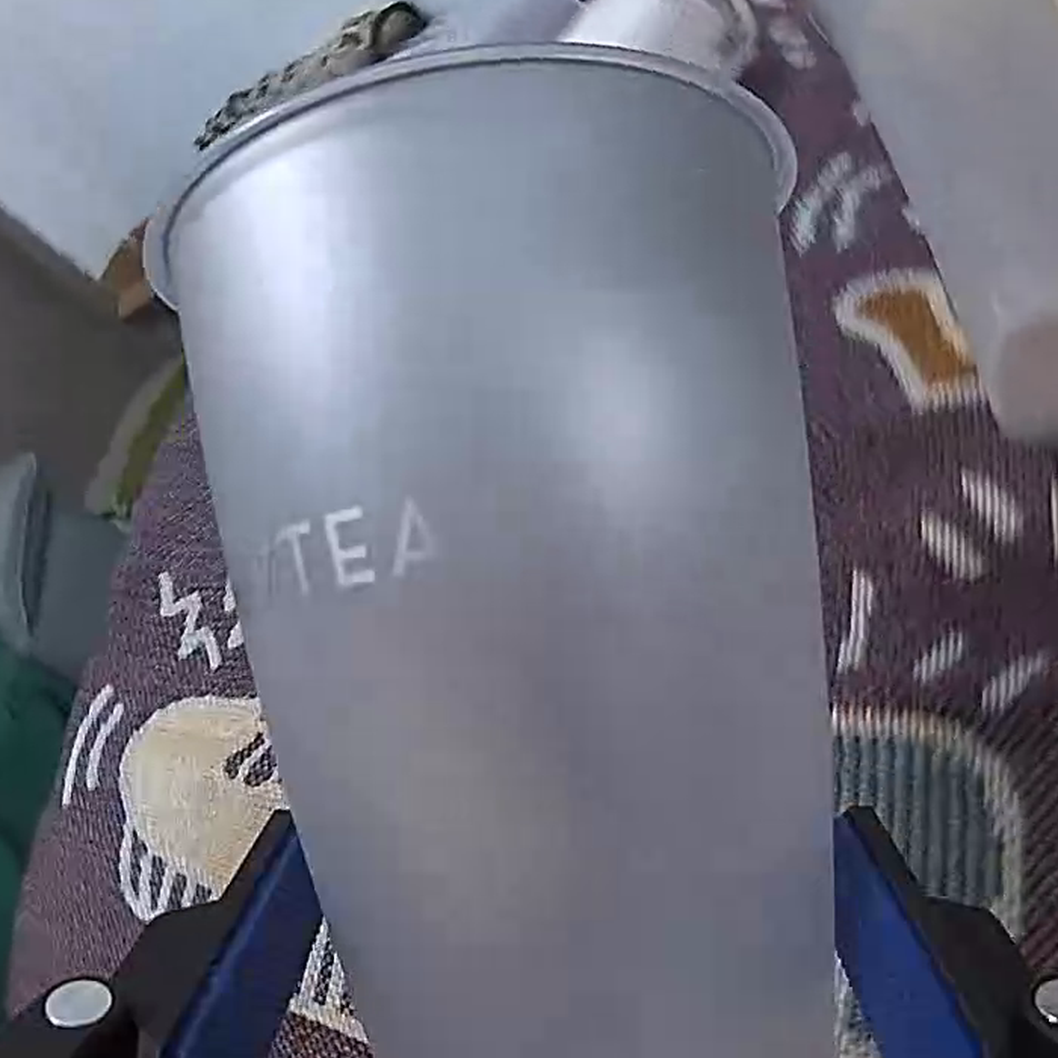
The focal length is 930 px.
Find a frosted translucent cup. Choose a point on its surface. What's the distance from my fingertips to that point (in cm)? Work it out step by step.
Where the fingertips would meet: at (575, 834), depth ≈ 12.9 cm
Frosted translucent cup: at (488, 330), depth ≈ 8.2 cm
Ahead = object depth − fingertip depth = 8.2 − 12.9 = -4.7 cm
Right of the fingertips ≈ -0.8 cm
Down from the fingertips ≈ -5.9 cm
Straight-line distance = √(ahead² + right² + down²) = √((-4.7)² + (-0.8)² + (-5.9)²) = 7.6 cm
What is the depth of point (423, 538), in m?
0.086
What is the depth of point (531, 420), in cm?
8.4
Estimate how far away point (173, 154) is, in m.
2.182
